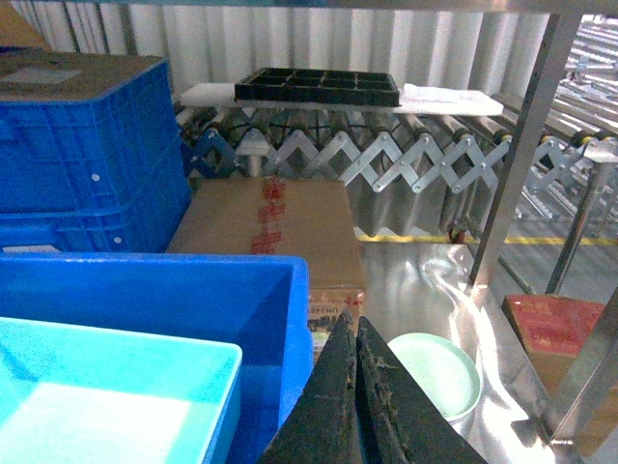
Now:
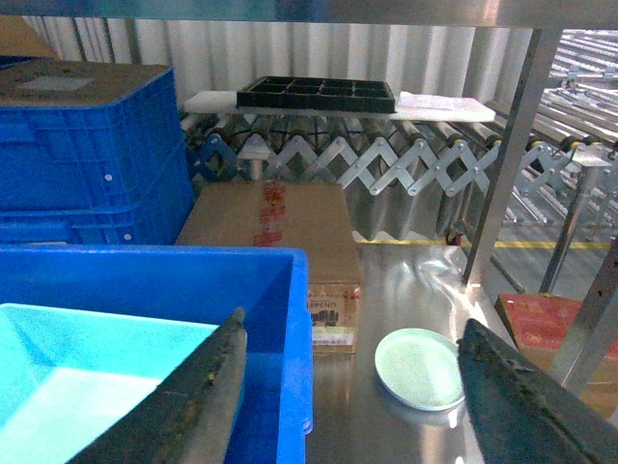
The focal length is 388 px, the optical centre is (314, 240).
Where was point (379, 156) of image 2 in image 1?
[382, 151]
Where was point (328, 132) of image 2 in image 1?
[330, 127]
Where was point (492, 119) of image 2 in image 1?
[500, 113]
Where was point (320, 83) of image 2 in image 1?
[321, 75]
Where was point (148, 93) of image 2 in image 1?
[139, 86]
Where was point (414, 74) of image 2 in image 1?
[418, 65]
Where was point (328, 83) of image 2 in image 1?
[330, 75]
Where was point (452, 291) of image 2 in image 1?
[456, 292]
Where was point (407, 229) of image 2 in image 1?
[409, 225]
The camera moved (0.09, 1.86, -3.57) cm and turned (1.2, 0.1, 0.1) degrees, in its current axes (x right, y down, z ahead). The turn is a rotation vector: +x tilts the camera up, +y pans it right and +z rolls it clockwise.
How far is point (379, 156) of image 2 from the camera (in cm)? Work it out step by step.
Match in image 1: (382, 151)
Lens distortion: small
Without the rotation = (382, 151) rotated by (-1.2, -0.1, -0.1) degrees = (381, 159)
Shift in y = 159 − 156 = 3 px, too small to triangulate
Estimated depth ≈ 106.5 cm
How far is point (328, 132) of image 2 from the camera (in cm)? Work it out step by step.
Match in image 1: (330, 127)
Lens distortion: small
Without the rotation = (330, 127) rotated by (-1.2, -0.1, -0.1) degrees = (329, 136)
Shift in y = 136 − 132 = 4 px, too small to triangulate
Estimated depth ≈ 113.1 cm
